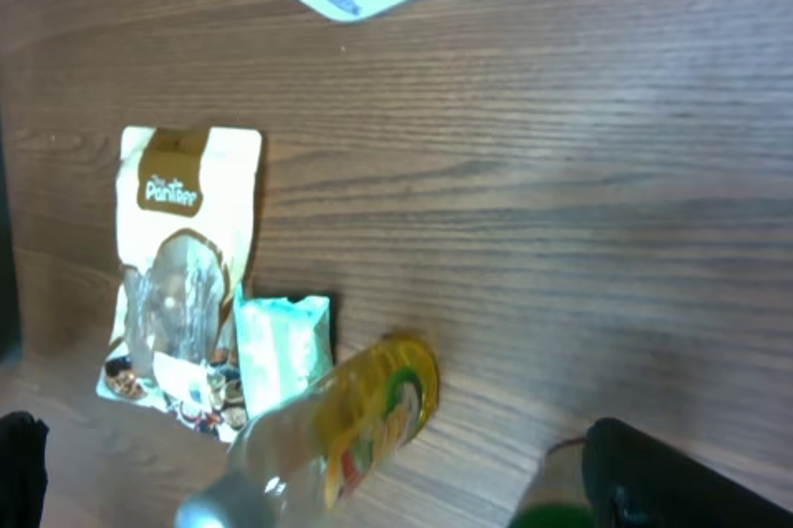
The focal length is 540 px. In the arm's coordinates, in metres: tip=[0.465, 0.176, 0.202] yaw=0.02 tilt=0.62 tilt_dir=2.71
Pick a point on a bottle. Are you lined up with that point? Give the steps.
Bottle: at (317, 442)
Going straight down, the gripper lands at: (554, 258)
Offset right in the picture ≈ -0.068 m
Offset up in the picture ≈ -0.069 m
Picture right, in the arm's axes = (cos(yaw), sin(yaw)) = (cos(0.02), sin(0.02)) = (1.000, 0.020)
Picture up, in the arm's axes = (-sin(yaw), cos(yaw)) = (-0.020, 1.000)
Move = offset right · picture right + offset up · picture up = -0.068 · (1.000, 0.020) + (-0.069) · (-0.020, 1.000) = (-0.067, -0.070) m
New position = tip + move = (0.465, 0.176) + (-0.067, -0.070) = (0.398, 0.106) m
Distance to move = √((-0.067)² + (-0.070)²) = 0.097 m
Lined up (within 0.02 m)? 0.097 ≥ 0.02, so no
